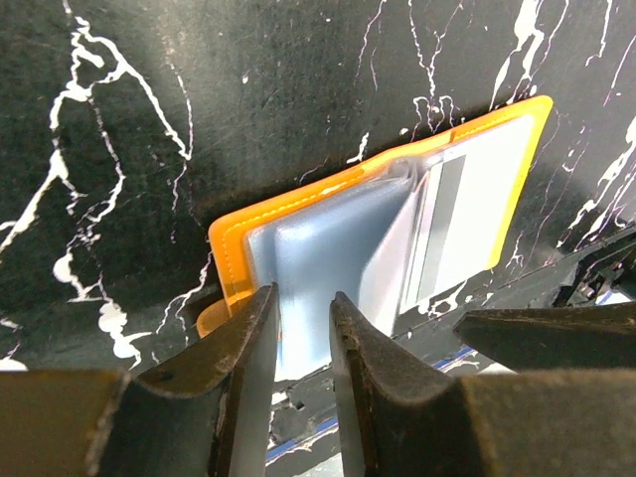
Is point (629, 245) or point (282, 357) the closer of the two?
point (282, 357)

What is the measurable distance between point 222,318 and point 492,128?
0.131m

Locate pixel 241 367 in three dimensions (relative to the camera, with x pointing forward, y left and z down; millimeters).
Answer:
(80, 14, 24)

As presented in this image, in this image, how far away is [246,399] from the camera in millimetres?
84

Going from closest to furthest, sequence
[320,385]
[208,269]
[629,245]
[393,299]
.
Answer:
1. [208,269]
2. [393,299]
3. [320,385]
4. [629,245]

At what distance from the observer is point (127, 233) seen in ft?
0.405

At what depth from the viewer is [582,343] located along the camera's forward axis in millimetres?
131

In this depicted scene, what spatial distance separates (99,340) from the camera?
5.55 inches

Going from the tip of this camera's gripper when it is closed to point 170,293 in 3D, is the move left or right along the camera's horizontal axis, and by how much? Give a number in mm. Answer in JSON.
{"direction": "left", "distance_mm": 45}

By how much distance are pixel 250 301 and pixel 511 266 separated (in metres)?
0.224

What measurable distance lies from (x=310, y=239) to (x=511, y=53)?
0.351 ft

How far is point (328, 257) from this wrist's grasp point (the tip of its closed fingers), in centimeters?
1.8

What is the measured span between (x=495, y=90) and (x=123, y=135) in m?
0.142

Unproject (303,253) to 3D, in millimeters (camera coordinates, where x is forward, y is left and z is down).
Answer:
(149, 5, 5)

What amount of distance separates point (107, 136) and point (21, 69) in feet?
0.073

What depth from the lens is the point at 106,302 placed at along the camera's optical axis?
0.134 metres

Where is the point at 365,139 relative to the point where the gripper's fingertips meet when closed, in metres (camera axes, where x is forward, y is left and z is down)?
(0.003, -0.022, -0.054)

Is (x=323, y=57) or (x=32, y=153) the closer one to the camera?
(x=32, y=153)

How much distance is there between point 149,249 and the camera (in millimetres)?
131

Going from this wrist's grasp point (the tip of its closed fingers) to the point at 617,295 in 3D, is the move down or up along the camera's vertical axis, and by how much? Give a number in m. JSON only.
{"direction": "down", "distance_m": 0.040}

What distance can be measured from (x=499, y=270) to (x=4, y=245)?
0.269 m

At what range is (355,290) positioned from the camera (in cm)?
18.0

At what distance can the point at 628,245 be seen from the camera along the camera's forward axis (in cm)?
39.5

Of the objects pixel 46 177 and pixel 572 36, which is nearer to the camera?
pixel 46 177

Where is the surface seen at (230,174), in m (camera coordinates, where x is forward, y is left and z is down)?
(0.130, 0.027, -0.019)

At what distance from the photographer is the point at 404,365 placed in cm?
8.1

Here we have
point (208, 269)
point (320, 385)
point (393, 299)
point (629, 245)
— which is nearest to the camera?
point (208, 269)
